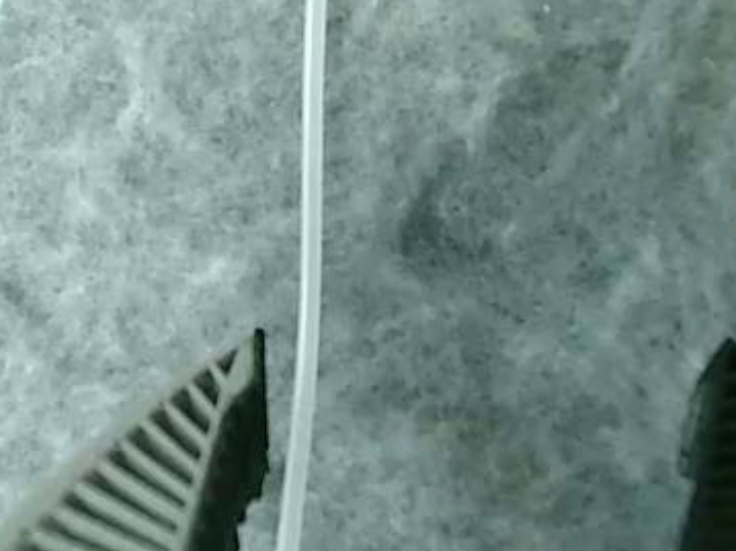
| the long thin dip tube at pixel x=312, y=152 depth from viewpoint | 0.13m |
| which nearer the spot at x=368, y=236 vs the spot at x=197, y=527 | The spot at x=197, y=527 |
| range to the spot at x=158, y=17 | 0.14m |
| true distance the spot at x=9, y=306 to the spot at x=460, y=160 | 0.07m |
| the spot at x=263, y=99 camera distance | 0.13m |
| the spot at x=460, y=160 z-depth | 0.13m |
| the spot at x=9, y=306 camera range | 0.14m |
